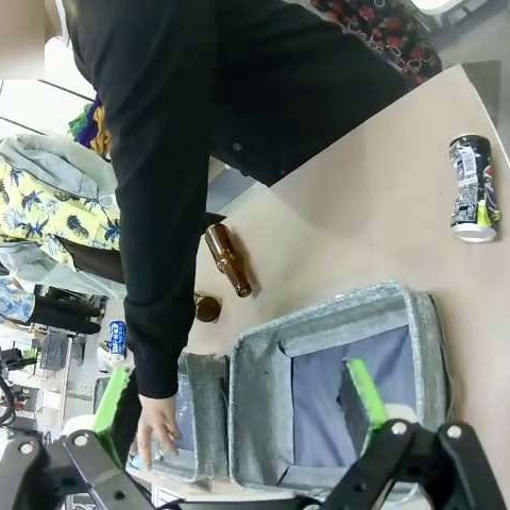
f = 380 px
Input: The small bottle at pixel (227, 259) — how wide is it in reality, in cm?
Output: I'd say 4.8 cm.
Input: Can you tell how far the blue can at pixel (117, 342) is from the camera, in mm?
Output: Around 1163 mm.
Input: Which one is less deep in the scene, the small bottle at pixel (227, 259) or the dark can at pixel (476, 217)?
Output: That would be the dark can.
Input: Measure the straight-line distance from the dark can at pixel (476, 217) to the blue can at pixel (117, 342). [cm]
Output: They're about 108.0 cm apart.
